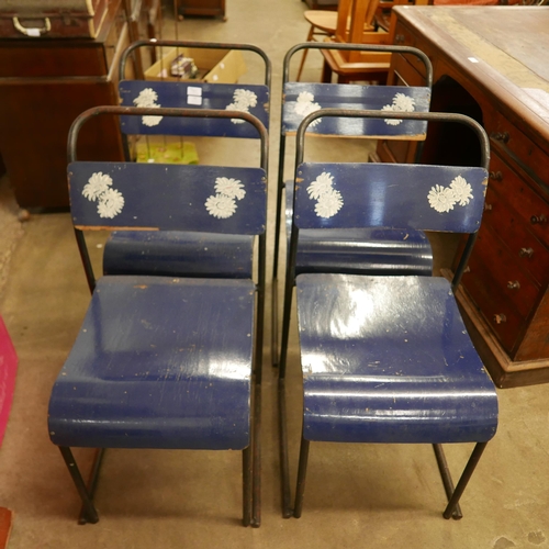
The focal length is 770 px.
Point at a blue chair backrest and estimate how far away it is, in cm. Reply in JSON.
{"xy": [167, 197], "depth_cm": 162.4}
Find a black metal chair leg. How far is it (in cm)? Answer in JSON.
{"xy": [257, 459], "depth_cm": 180.3}
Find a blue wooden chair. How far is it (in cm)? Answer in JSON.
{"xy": [164, 321], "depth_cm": 160.1}
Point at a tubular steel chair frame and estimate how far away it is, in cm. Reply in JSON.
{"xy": [260, 311], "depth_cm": 177.4}
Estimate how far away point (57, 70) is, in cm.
228.3
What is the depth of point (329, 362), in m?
1.522
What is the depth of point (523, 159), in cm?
182.7
